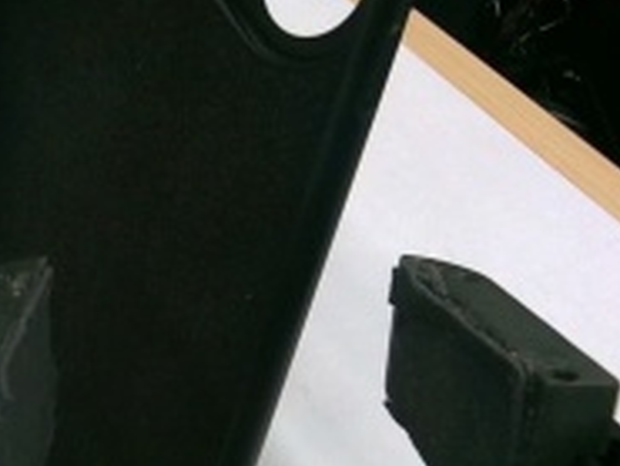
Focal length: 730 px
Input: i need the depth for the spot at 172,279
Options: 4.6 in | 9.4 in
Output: 4.6 in
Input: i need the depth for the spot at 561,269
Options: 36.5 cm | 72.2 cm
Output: 36.5 cm
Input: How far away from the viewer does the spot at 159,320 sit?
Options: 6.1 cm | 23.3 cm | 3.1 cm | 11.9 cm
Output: 11.9 cm
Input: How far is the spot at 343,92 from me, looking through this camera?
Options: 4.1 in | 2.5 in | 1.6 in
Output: 4.1 in
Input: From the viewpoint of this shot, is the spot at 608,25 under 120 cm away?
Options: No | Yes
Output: No
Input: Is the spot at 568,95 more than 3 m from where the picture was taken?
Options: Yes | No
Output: No
